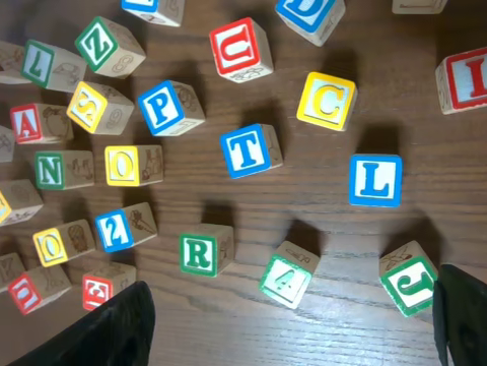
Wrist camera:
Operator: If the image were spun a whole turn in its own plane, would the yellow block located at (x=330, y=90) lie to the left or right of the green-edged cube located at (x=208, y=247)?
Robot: right
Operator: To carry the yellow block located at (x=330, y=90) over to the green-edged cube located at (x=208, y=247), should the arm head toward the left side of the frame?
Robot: yes
